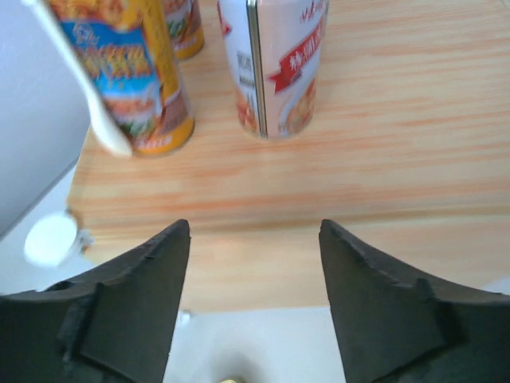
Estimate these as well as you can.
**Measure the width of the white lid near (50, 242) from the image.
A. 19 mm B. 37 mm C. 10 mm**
B

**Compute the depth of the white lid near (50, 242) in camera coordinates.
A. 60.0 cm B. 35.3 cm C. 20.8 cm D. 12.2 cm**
C

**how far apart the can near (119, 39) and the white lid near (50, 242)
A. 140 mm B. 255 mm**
A

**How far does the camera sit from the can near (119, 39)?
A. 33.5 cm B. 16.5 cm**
B

